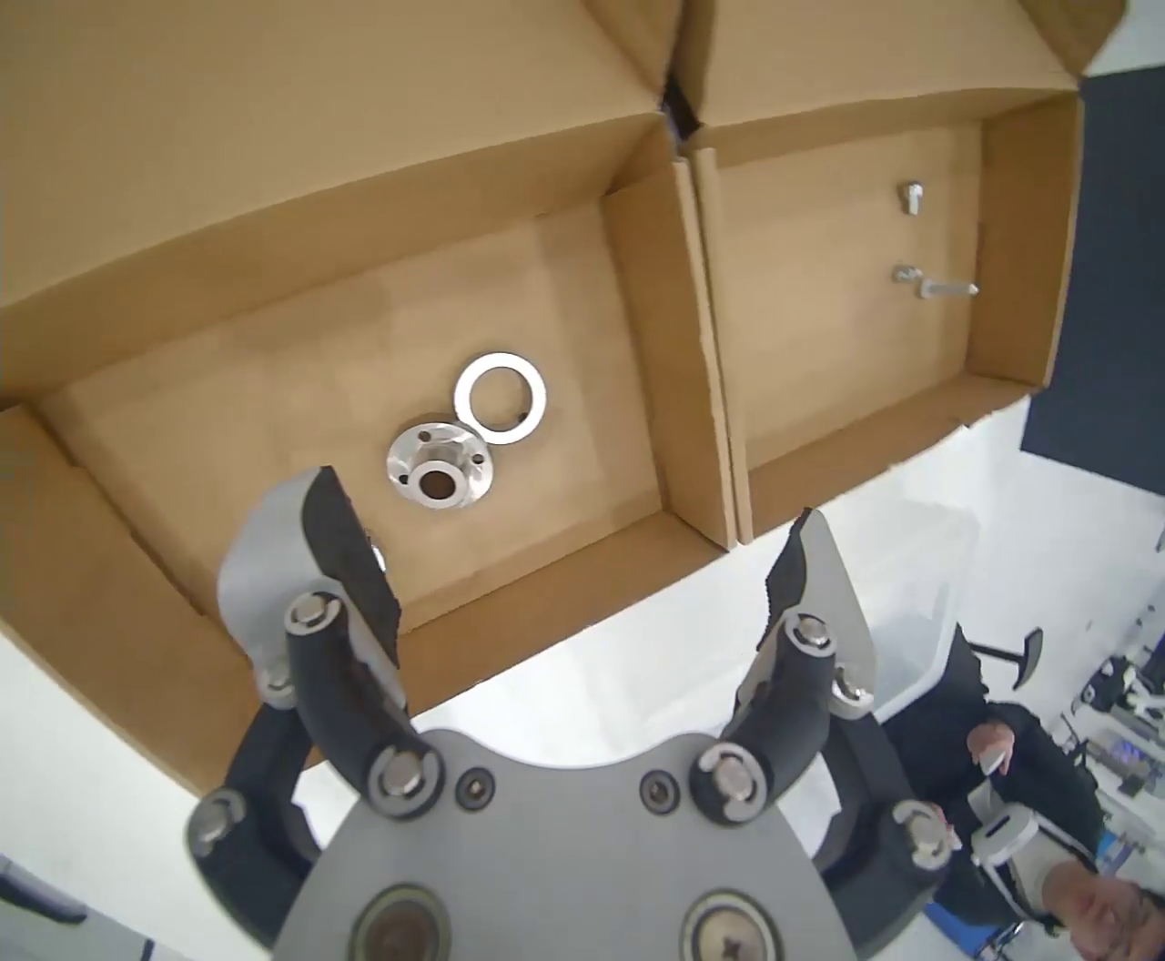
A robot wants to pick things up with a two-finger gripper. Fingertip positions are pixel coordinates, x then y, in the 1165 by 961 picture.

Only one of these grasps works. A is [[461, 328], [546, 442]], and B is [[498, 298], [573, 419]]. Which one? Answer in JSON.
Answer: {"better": "A", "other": "slips"}

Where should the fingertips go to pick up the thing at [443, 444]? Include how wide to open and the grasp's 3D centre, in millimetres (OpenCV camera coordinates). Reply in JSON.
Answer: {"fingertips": [[378, 420], [501, 490]], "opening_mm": 79, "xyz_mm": [-68, -16, 242]}

